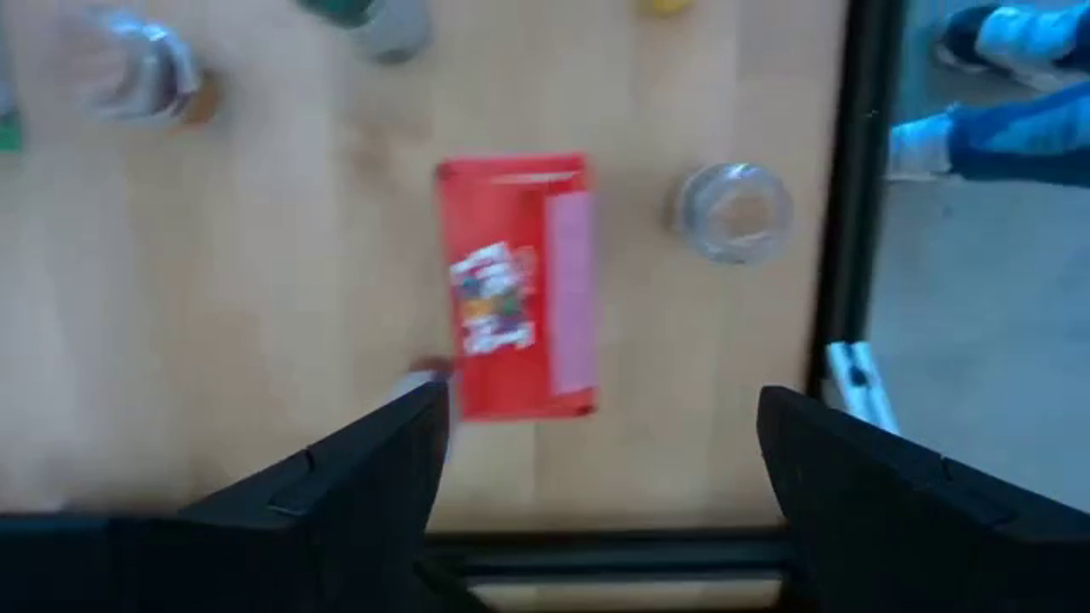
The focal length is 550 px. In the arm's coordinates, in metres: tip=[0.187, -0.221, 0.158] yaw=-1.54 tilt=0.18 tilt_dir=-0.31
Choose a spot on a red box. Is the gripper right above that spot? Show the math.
Red box: pixel (510, 285)
Spot straight below the gripper: (577, 351)
Error right in the picture: about -0.018 m
Error up in the picture: about 0.019 m
Picture right, in the arm's axes = (cos(yaw), sin(yaw)) = (cos(-1.54), sin(-1.54)) = (0.031, -1.000)
Picture up, in the arm's axes = (-sin(yaw), cos(yaw)) = (1.000, 0.031)
Move = error right * picture right + error up * picture up = -0.018 * (0.031, -1.000) + 0.019 * (1.000, 0.031) = (0.018, 0.019) m
Target = tip + move = (0.187, -0.221) + (0.018, 0.019) = (0.205, -0.202) m
Distance to move = sqrt(0.018^2 + 0.019^2) = 0.026 m
Lined up (within 0.02 m)? 0.026 >= 0.02, so no
